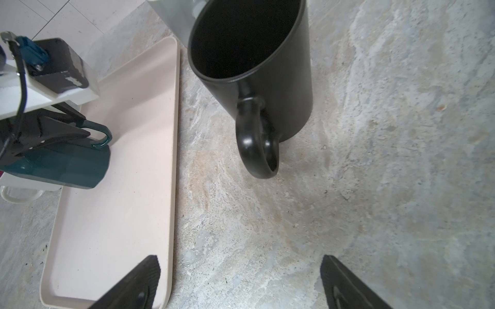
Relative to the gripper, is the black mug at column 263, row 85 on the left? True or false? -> false
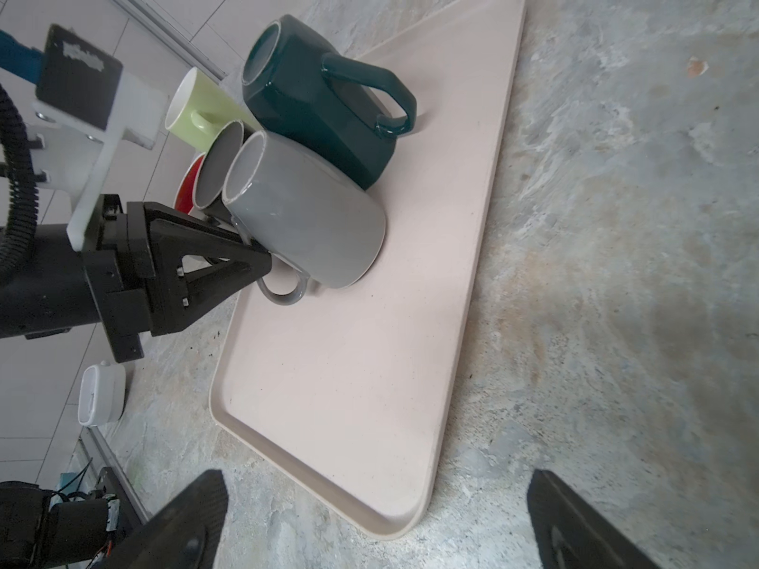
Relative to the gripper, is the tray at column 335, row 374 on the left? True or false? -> true
